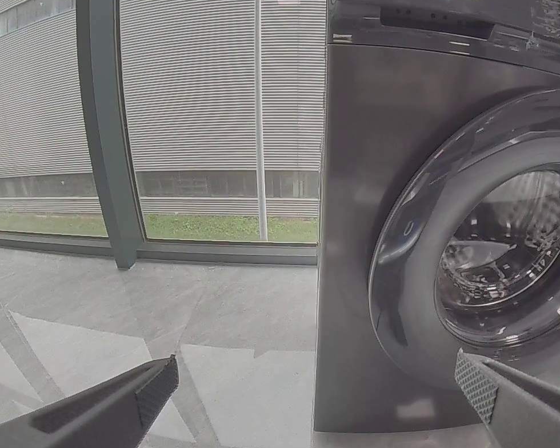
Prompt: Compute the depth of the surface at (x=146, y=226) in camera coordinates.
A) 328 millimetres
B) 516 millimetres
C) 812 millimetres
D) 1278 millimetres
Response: D)

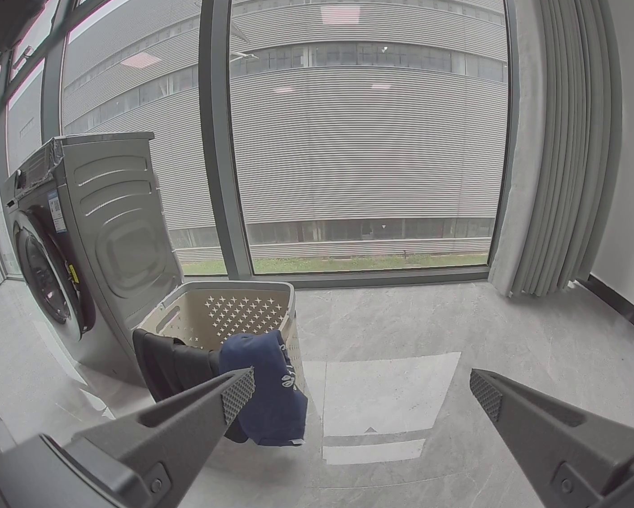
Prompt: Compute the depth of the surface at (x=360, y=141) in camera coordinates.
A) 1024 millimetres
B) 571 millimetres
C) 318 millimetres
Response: A)

